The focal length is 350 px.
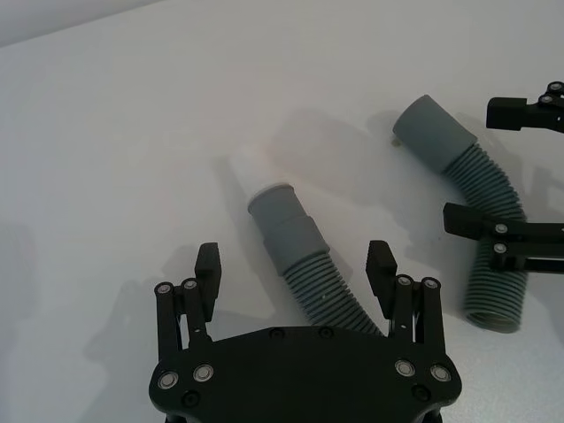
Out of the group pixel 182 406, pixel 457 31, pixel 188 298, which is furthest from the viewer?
pixel 457 31

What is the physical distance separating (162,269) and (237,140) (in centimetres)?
9.0

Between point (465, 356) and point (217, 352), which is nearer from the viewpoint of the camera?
point (217, 352)

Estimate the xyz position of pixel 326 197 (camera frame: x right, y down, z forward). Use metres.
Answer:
(0.027, -0.008, 0.214)

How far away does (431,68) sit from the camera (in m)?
0.277

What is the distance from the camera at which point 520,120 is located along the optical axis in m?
0.173

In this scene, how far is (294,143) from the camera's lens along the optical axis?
0.732ft

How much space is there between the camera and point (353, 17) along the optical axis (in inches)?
10.95

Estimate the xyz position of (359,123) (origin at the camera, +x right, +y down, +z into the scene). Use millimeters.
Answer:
(53, -61, 240)

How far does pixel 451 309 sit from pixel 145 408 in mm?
172

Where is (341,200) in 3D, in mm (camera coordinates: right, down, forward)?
(37, -7, 216)

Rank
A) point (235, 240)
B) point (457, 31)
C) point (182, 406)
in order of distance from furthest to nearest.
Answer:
point (457, 31) > point (235, 240) > point (182, 406)

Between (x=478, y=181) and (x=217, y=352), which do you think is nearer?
(x=217, y=352)

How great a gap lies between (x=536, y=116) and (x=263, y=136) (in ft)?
0.477

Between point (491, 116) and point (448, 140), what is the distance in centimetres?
3.5

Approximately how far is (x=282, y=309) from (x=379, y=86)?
0.176 meters

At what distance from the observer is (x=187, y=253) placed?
191 millimetres

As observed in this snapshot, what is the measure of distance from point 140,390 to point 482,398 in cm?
17.9

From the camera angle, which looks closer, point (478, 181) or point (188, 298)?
point (188, 298)

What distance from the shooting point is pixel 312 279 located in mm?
167

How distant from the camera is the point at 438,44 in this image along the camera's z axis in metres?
0.291

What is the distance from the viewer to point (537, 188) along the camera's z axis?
0.832 feet

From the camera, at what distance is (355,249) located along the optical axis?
20.5 cm
